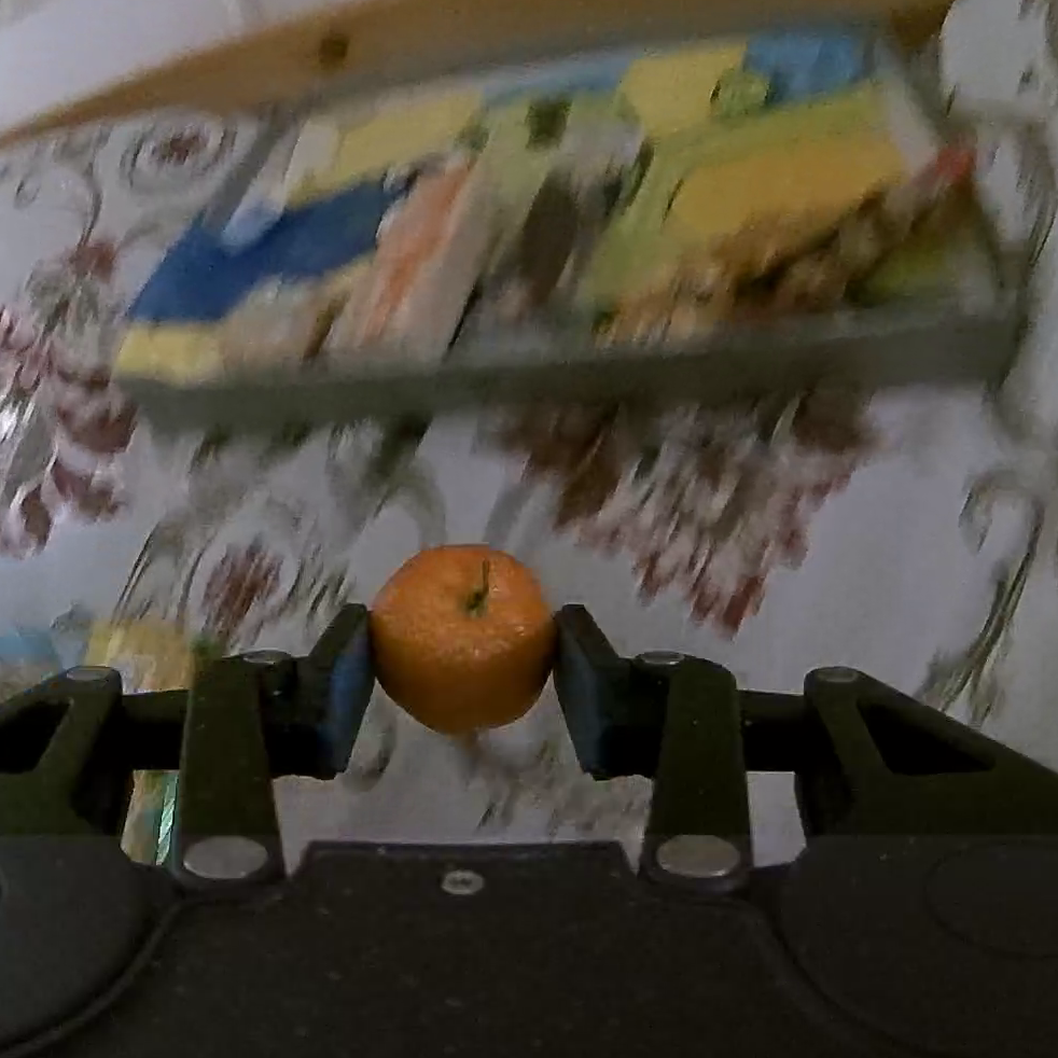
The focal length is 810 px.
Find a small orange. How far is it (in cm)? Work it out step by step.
Position in the image: (463, 634)
Edge pixels: (442, 546), (481, 727)
Size in pixels = √((481 − 442)² + (727 − 546)²) = 185 px
Physical size ≈ 3.2 cm
Distance from the camera = focal length × physical size / size in pixels = 810 × 3.2 / 185 = 14.0 cm
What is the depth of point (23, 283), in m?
0.40
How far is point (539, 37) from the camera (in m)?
0.43
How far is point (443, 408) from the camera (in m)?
0.29
